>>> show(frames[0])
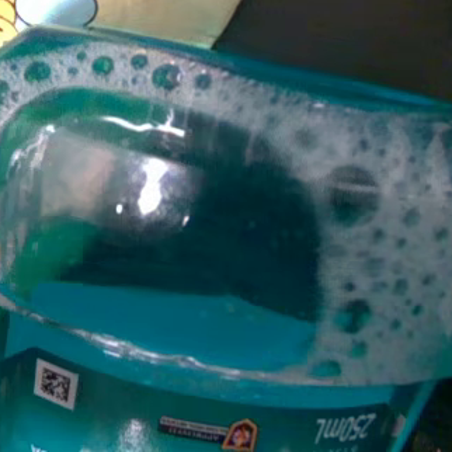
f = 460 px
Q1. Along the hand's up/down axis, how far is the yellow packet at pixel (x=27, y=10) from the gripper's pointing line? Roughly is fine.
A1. Up by 7 cm.

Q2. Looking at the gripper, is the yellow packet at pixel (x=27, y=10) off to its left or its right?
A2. Left.

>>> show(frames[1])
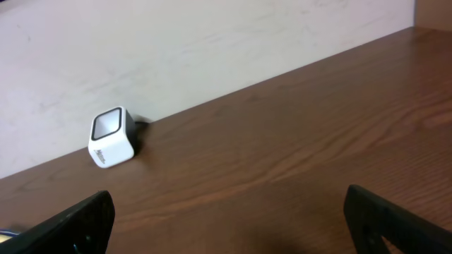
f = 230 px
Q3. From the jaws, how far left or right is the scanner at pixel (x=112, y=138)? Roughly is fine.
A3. Left by 23 cm.

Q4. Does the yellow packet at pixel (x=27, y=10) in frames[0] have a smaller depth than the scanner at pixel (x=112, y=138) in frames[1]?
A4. Yes.

